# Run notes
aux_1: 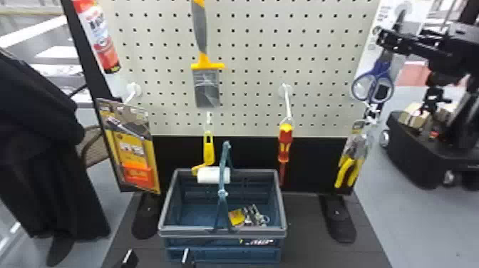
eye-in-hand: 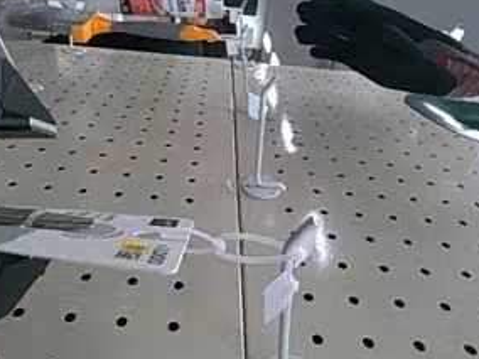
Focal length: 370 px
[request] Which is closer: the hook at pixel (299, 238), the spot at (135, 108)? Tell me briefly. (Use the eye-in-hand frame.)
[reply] Going with the hook at pixel (299, 238).
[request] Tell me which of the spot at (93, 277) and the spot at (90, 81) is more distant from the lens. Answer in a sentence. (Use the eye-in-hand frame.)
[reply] The spot at (90, 81) is deeper.
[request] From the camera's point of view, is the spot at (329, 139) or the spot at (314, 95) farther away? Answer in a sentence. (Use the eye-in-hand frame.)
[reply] The spot at (314, 95) is farther.
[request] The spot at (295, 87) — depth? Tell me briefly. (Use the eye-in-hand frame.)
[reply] Roughly 0.57 m from the viewpoint.
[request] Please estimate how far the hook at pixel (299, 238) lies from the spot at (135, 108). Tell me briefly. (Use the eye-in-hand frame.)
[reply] Just about 0.35 m.
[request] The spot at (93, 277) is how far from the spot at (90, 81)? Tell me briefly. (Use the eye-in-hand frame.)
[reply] Roughly 0.35 m.
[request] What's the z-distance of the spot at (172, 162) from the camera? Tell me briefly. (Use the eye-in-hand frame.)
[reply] 0.34 m, roughly.
